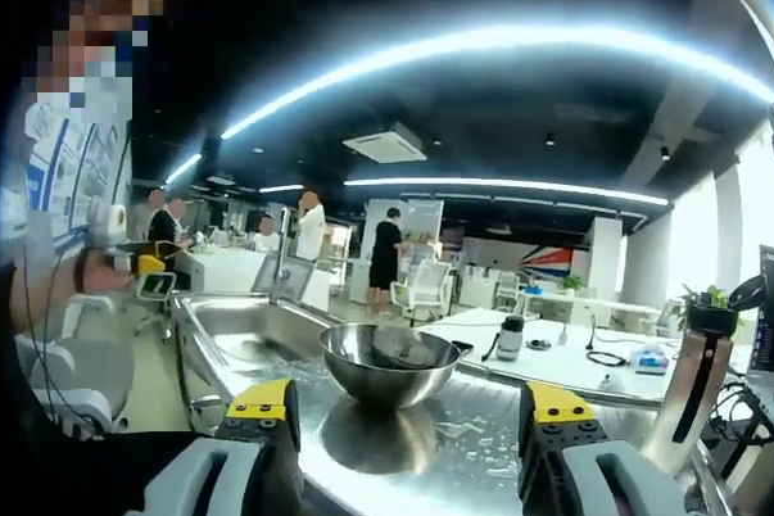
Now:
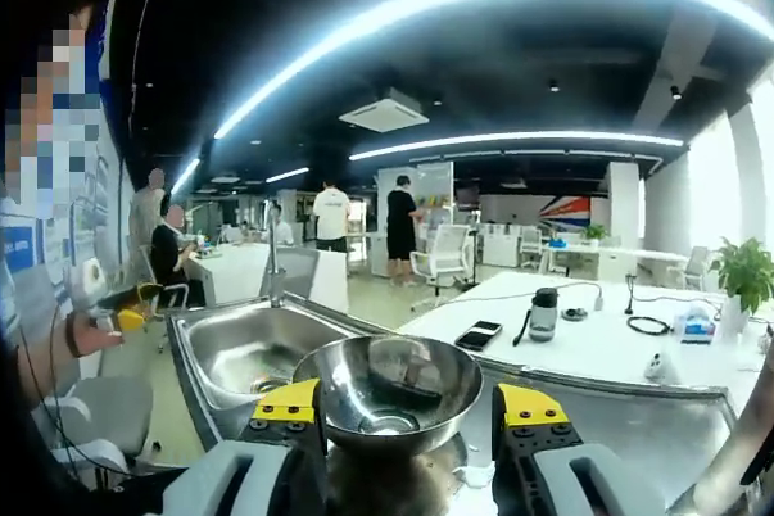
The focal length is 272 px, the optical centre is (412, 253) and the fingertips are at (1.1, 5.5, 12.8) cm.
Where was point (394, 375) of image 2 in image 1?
[391, 352]
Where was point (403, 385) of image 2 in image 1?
[397, 360]
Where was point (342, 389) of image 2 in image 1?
[349, 356]
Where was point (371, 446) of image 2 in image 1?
[376, 383]
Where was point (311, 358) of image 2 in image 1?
[324, 333]
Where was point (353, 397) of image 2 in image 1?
[358, 362]
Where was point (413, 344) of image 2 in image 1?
[410, 332]
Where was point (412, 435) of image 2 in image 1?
[413, 373]
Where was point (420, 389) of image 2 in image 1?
[411, 363]
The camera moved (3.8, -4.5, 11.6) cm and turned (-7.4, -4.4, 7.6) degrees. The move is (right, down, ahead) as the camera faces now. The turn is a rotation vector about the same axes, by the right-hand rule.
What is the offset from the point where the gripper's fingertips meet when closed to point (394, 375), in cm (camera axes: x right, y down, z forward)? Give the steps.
Match in image 1: (391, 352)
Lens distortion: small
Without the rotation = (391, 352) rotated by (7.4, 4.4, -7.6) degrees = (423, 314)
Shift in y = 314 - 375 = -61 px
Pixels from centre = 314 - 253 = 61 px
Depth = (focal length × move down - pixels from centre × move ahead) / shift = (272 × (-4.5) - 61 × 11.6) / (-61) = (-1224 - 707.6) / (-61) = -1931.6 / (-61) = 31.7 cm
Right of the camera ≈ -2.2 cm
Down from the camera ≈ 15.2 cm
Offset = (right, down, depth) - fingertips = (-2.2, 15.2, 31.7) - (1.1, 5.5, 12.8) = (-3.3, 9.7, 18.9) cm
Between the fingers? no
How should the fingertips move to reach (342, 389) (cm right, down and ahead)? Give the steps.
Match in image 1: (349, 356)
Lens distortion: too large to triangulate
Estimated depth ≈ 29.1 cm
Right of the camera ≈ -8.5 cm
Down from the camera ≈ 16.4 cm
Offset = (right, down, depth) - fingertips = (-8.5, 16.4, 29.1) - (1.1, 5.5, 12.8) = (-9.6, 10.9, 16.3) cm
Between the fingers? no
